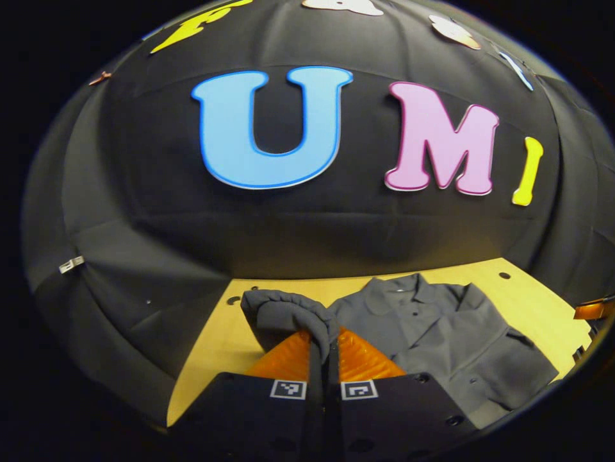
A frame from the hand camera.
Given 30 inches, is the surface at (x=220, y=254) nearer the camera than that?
Yes.

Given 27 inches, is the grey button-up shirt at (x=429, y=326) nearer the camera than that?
Yes.

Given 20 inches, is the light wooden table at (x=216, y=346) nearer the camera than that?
Yes.

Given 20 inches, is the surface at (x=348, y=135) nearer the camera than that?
Yes.

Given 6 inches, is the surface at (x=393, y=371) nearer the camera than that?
Yes.

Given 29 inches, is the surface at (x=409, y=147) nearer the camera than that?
Yes.

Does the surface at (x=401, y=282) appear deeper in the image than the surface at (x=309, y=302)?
Yes.

